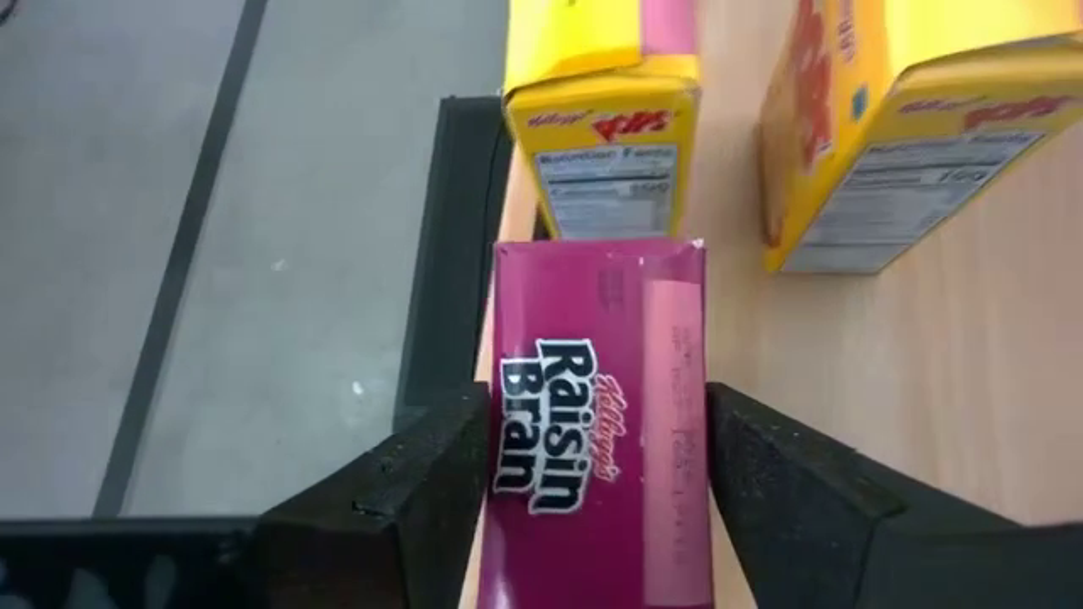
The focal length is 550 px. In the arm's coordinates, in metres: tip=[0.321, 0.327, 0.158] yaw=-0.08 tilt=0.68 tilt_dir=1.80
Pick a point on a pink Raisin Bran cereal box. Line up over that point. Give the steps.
Pink Raisin Bran cereal box: pixel (596, 543)
Where the gripper would land: (596, 405)
Offset right in the picture ≈ 0.001 m
Offset up in the picture ≈ -0.024 m
Picture right, in the arm's axes = (cos(yaw), sin(yaw)) = (cos(-0.08), sin(-0.08)) = (0.997, -0.080)
Picture up, in the arm's axes = (-sin(yaw), cos(yaw)) = (0.080, 0.997)
Move = offset right × picture right + offset up × picture up = 0.001 × (0.997, -0.080) + (-0.024) × (0.080, 0.997) = (-0.001, -0.024) m
Target = tip + move = (0.321, 0.327) + (-0.001, -0.024) = (0.320, 0.303) m
Length of the move = √((-0.001)² + (-0.024)²) = 0.024 m
Lined up before moving (within 0.02 m)? 0.024 ≥ 0.02, so no
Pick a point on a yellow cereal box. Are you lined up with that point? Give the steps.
Yellow cereal box: pixel (926, 87)
Where the gripper would land: (596, 405)
Offset right in the picture ≈ 0.068 m
Offset up in the picture ≈ 0.059 m
Picture right, in the arm's axes = (cos(yaw), sin(yaw)) = (cos(-0.08), sin(-0.08)) = (0.997, -0.080)
Picture up, in the arm's axes = (-sin(yaw), cos(yaw)) = (0.080, 0.997)
Move = offset right × picture right + offset up × picture up = 0.068 × (0.997, -0.080) + 0.059 × (0.080, 0.997) = (0.073, 0.053) m
Target = tip + move = (0.321, 0.327) + (0.073, 0.053) = (0.394, 0.380) m
Length of the move = √(0.073² + 0.053²) = 0.090 m
Lined up (within 0.02 m)? 0.090 ≥ 0.02, so no
